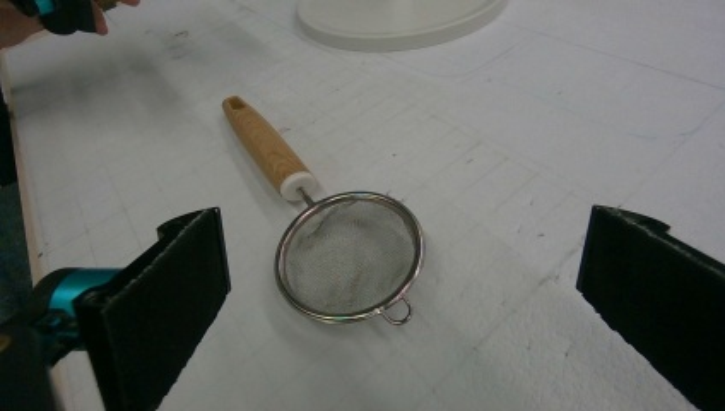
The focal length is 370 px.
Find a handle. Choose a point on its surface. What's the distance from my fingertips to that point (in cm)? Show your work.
Where the fingertips would meet: pixel (391, 226), depth ~ 11.2 cm
Handle: pixel (277, 161), depth ~ 20.7 cm
Forward = object depth - fingertip depth = 20.7 - 11.2 = 9.5 cm
Right of the fingertips ~ -5.6 cm
Down from the fingertips ~ -3.1 cm
Straight-line distance = sqrt(forward**2 + right**2 + down**2) = sqrt(9.5**2 + (-5.6)**2 + (-3.1)**2) = 11.5 cm
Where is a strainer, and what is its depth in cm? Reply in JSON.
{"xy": [351, 250], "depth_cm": 18.4}
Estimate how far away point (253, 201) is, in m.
0.22
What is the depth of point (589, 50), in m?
0.27
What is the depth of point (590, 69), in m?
0.25
